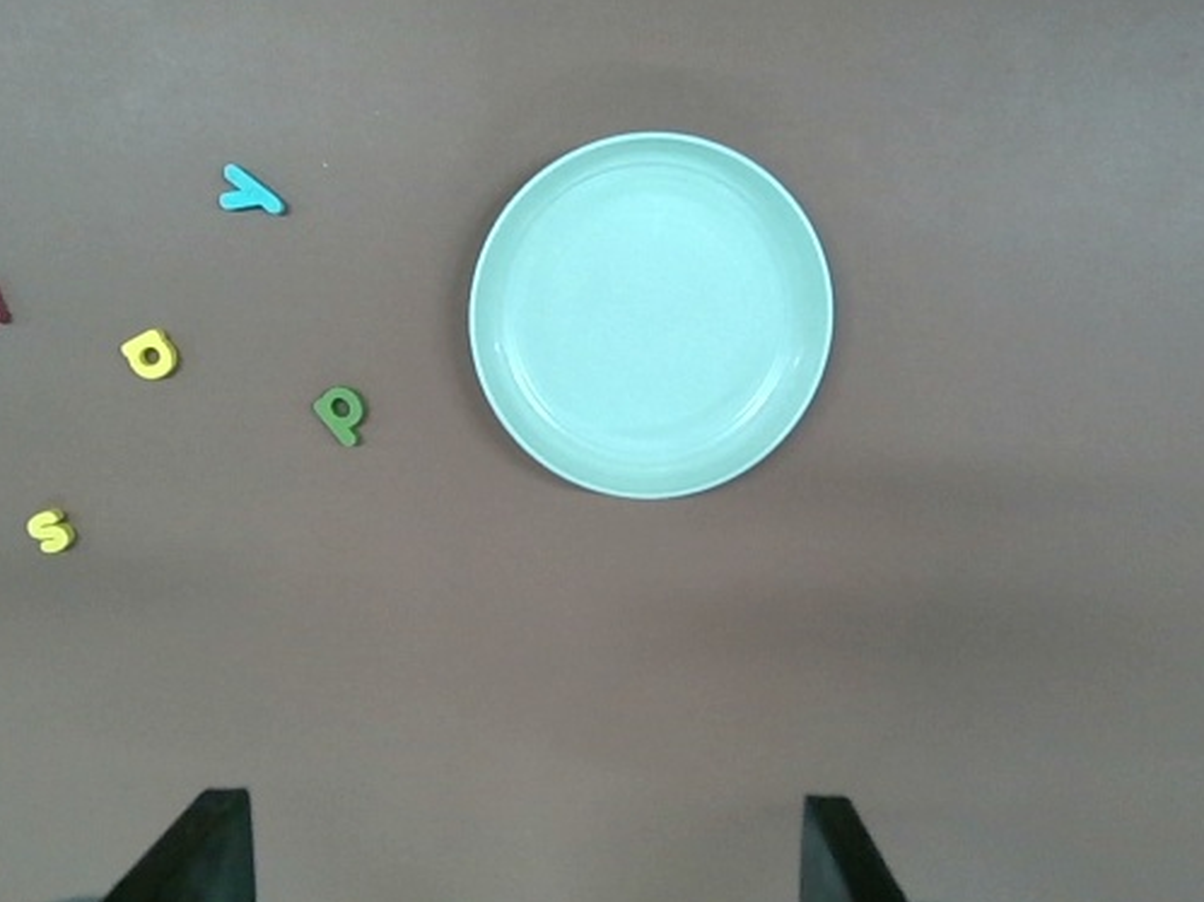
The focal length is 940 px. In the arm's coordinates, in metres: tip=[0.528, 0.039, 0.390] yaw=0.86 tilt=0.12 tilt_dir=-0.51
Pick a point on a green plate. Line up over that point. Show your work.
Green plate: pixel (652, 317)
Spot straight below the gripper: (555, 428)
Offset right in the image: about 0.057 m
Offset up in the image: about 0.062 m
Image right, in the arm's axes = (cos(yaw), sin(yaw)) = (cos(0.86), sin(0.86)) = (0.652, 0.758)
Image up, in the arm's axes = (-sin(yaw), cos(yaw)) = (-0.758, 0.652)
Move = offset right * image right + offset up * image up = 0.057 * (0.652, 0.758) + 0.062 * (-0.758, 0.652) = (-0.010, 0.084) m
New position = tip + move = (0.528, 0.039) + (-0.010, 0.084) = (0.518, 0.123) m
Distance to move = sqrt((-0.010)^2 + 0.084^2) = 0.085 m
Already lined up (within 0.02 m)? 0.085 >= 0.02, so no
